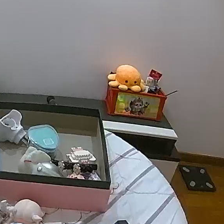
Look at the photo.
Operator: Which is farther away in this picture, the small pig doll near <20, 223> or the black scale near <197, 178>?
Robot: The black scale.
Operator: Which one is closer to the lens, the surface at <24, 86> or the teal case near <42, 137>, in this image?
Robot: The teal case near <42, 137>.
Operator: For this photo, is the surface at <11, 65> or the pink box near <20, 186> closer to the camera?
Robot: The pink box near <20, 186>.
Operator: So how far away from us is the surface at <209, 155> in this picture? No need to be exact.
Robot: Approximately 6 ft.
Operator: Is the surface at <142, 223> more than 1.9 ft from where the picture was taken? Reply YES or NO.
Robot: NO.
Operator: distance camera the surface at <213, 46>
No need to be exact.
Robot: Approximately 5 ft.
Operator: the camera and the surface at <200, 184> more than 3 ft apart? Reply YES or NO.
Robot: YES.
